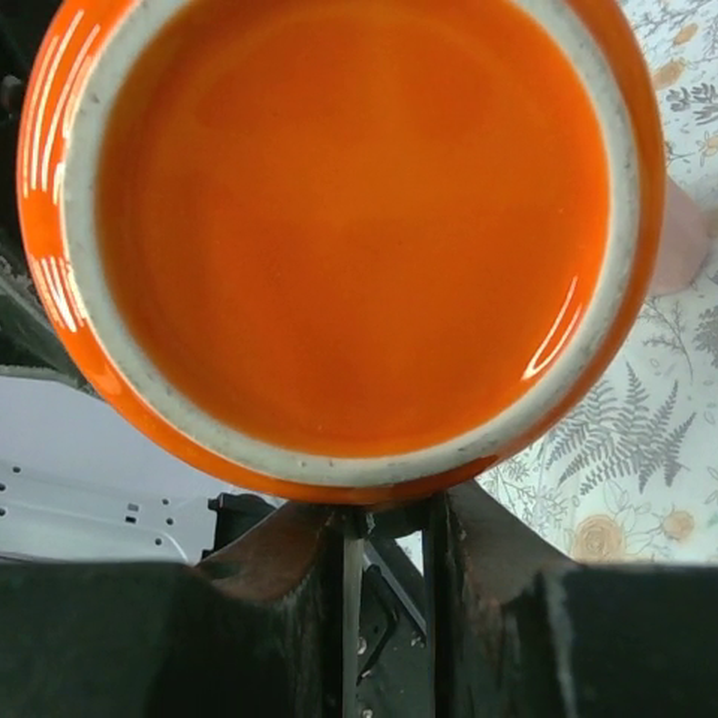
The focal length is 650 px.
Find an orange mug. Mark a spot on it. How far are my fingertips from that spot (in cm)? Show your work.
Where the fingertips would meet: pixel (394, 446), depth ≈ 14.9 cm
Orange mug: pixel (341, 183), depth ≈ 7.7 cm
Forward = object depth - fingertip depth = 7.7 - 14.9 = -7.2 cm
Right of the fingertips ≈ -0.6 cm
Down from the fingertips ≈ -4.0 cm
Total distance = √(forward² + right² + down²) = √((-7.2)² + (-0.6)² + (-4.0)²) = 8.3 cm
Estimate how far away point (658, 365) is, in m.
0.439
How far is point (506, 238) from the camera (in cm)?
8.1
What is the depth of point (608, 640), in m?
0.031
